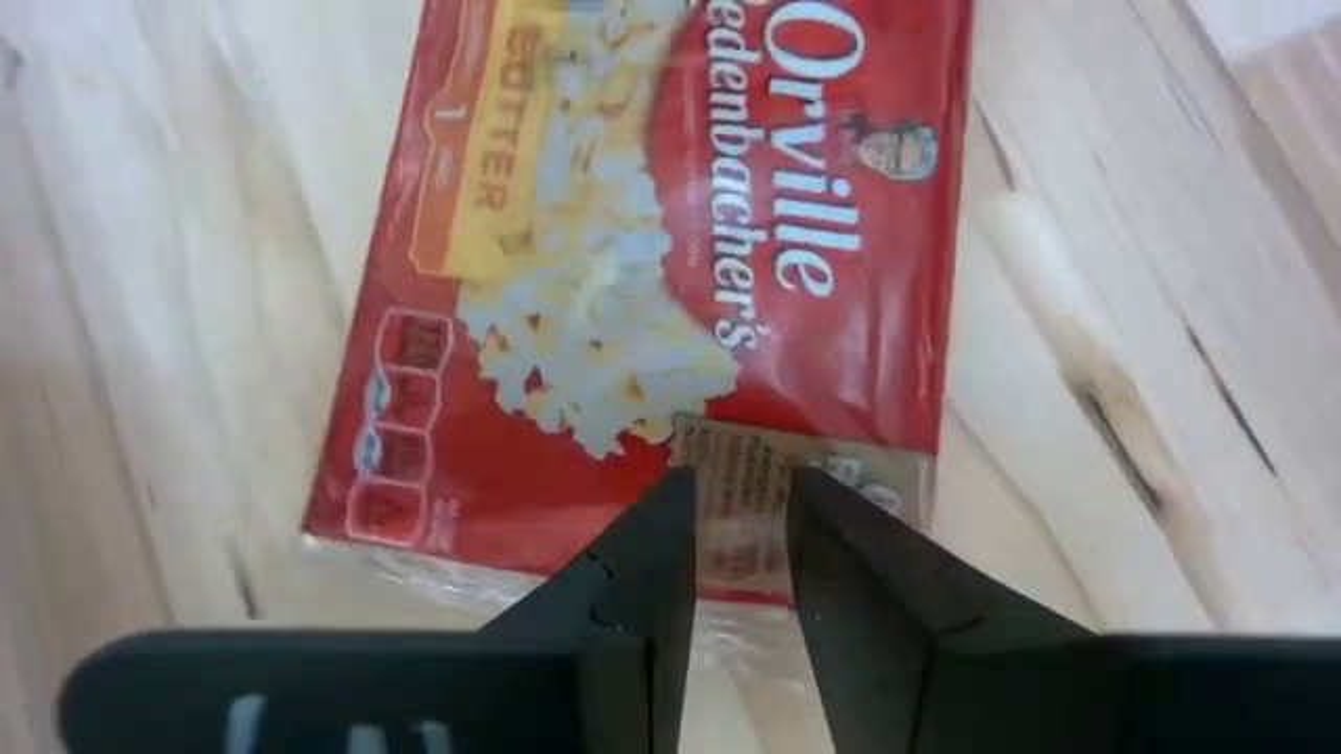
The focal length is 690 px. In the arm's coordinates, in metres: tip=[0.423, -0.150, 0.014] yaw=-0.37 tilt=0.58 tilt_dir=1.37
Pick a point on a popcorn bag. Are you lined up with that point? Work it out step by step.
Popcorn bag: pixel (654, 300)
Spot straight below the gripper: (744, 498)
Error right in the picture ≈ -0.013 m
Error up in the picture ≈ 0.031 m
Picture right, in the arm's axes = (cos(yaw), sin(yaw)) = (cos(-0.37), sin(-0.37)) = (0.932, -0.362)
Picture up, in the arm's axes = (-sin(yaw), cos(yaw)) = (0.362, 0.932)
Move = error right × picture right + error up × picture up = -0.013 × (0.932, -0.362) + 0.031 × (0.362, 0.932) = (-0.001, 0.034) m
Target = tip + move = (0.423, -0.150) + (-0.001, 0.034) = (0.422, -0.116) m
Length of the move = √((-0.001)² + 0.034²) = 0.034 m
Lined up (within 0.02 m)? 0.034 ≥ 0.02, so no
